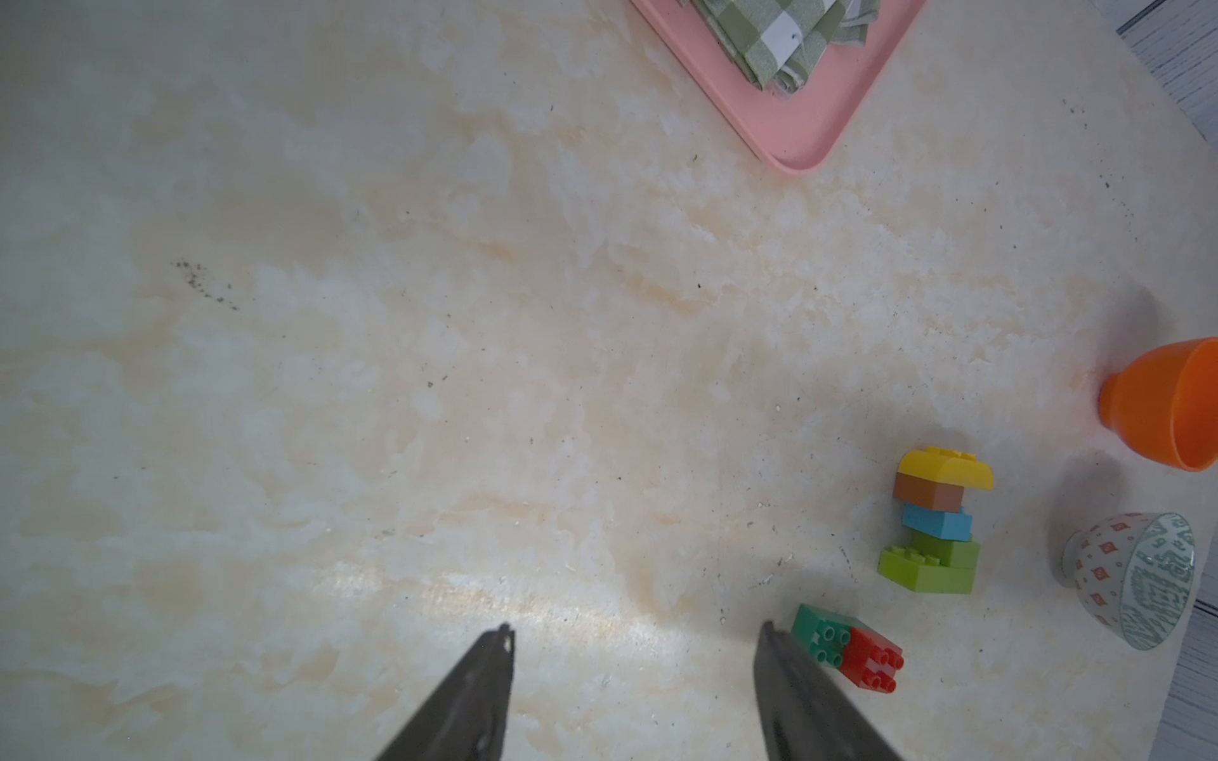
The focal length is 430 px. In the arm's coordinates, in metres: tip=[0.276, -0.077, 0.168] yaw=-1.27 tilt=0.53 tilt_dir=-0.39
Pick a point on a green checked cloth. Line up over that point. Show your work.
Green checked cloth: pixel (776, 35)
Going straight down, the gripper lands at: (528, 478)
Offset right in the image ≈ 0.141 m
Offset up in the image ≈ 0.237 m
Image right, in the arm's axes = (cos(yaw), sin(yaw)) = (cos(-1.27), sin(-1.27)) = (0.296, -0.955)
Image up, in the arm's axes = (-sin(yaw), cos(yaw)) = (0.955, 0.296)
Move = offset right × image right + offset up × image up = 0.141 × (0.296, -0.955) + 0.237 × (0.955, 0.296) = (0.268, -0.065) m
Target = tip + move = (0.276, -0.077) + (0.268, -0.065) = (0.544, -0.142) m
Distance to move = √(0.268² + (-0.065)²) = 0.276 m
Lined up before moving (within 0.02 m)? 0.276 ≥ 0.02, so no
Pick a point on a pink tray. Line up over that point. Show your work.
Pink tray: pixel (793, 128)
Going straight down, the gripper lands at: (528, 478)
Offset right in the image ≈ 0.166 m
Offset up in the image ≈ 0.200 m
Image right, in the arm's axes = (cos(yaw), sin(yaw)) = (cos(-1.27), sin(-1.27)) = (0.296, -0.955)
Image up, in the arm's axes = (-sin(yaw), cos(yaw)) = (0.955, 0.296)
Move = offset right × image right + offset up × image up = 0.166 × (0.296, -0.955) + 0.200 × (0.955, 0.296) = (0.240, -0.099) m
Target = tip + move = (0.276, -0.077) + (0.240, -0.099) = (0.516, -0.176) m
Distance to move = √(0.240² + (-0.099)²) = 0.260 m
Lined up before moving (within 0.02 m)? 0.260 ≥ 0.02, so no
